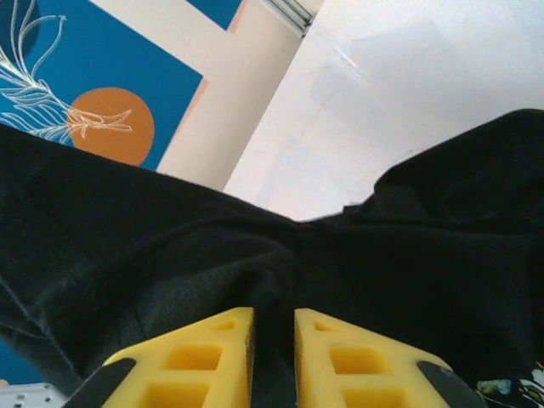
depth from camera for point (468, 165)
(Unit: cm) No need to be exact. 25
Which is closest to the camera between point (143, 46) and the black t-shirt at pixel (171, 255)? black t-shirt at pixel (171, 255)
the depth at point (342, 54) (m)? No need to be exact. 0.55
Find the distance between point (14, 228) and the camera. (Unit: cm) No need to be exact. 12
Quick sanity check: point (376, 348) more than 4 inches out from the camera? Nope
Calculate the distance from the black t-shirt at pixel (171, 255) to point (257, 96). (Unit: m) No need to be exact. 0.71
